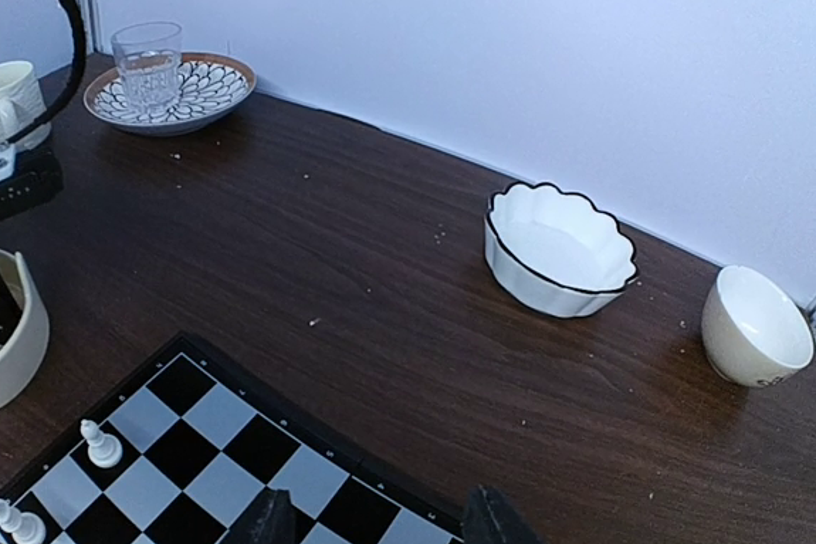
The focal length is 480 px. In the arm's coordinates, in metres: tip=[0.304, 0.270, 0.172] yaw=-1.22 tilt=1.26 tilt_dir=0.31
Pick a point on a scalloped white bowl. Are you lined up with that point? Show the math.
Scalloped white bowl: pixel (558, 252)
Going straight down, the gripper lands: below the picture
Error right in the picture ≈ 0.187 m
Error up in the picture ≈ 0.282 m
Picture right, in the arm's axes = (cos(yaw), sin(yaw)) = (cos(-1.22), sin(-1.22)) = (0.344, -0.939)
Picture up, in the arm's axes = (-sin(yaw), cos(yaw)) = (0.939, 0.344)
Move = error right × picture right + error up × picture up = 0.187 × (0.344, -0.939) + 0.282 × (0.939, 0.344) = (0.329, -0.079) m
New position = tip + move = (0.304, 0.270) + (0.329, -0.079) = (0.633, 0.191) m
Distance to move = √(0.329² + (-0.079)²) = 0.338 m
Lined up (within 0.02 m)? 0.338 ≥ 0.02, so no
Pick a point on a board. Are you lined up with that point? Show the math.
Board: pixel (209, 436)
Going straight down, the gripper lands: below the picture
Error right in the picture ≈ -0.076 m
Error up in the picture ≈ 0.083 m
Picture right, in the arm's axes = (cos(yaw), sin(yaw)) = (cos(-1.22), sin(-1.22)) = (0.344, -0.939)
Picture up, in the arm's axes = (-sin(yaw), cos(yaw)) = (0.939, 0.344)
Move = error right × picture right + error up × picture up = -0.076 × (0.344, -0.939) + 0.083 × (0.939, 0.344) = (0.052, 0.100) m
New position = tip + move = (0.304, 0.270) + (0.052, 0.100) = (0.356, 0.370) m
Distance to move = √(0.052² + 0.100²) = 0.113 m
Lined up (within 0.02 m)? 0.113 ≥ 0.02, so no
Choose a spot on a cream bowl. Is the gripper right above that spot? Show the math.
Cream bowl: pixel (735, 325)
Going straight down, the gripper lands: below the picture
Error right in the picture ≈ 0.293 m
Error up in the picture ≈ 0.152 m
Picture right, in the arm's axes = (cos(yaw), sin(yaw)) = (cos(-1.22), sin(-1.22)) = (0.344, -0.939)
Picture up, in the arm's axes = (-sin(yaw), cos(yaw)) = (0.939, 0.344)
Move = error right × picture right + error up × picture up = 0.293 × (0.344, -0.939) + 0.152 × (0.939, 0.344) = (0.244, -0.223) m
New position = tip + move = (0.304, 0.270) + (0.244, -0.223) = (0.548, 0.047) m
Distance to move = √(0.244² + (-0.223)²) = 0.331 m
Lined up (within 0.02 m)? 0.331 ≥ 0.02, so no
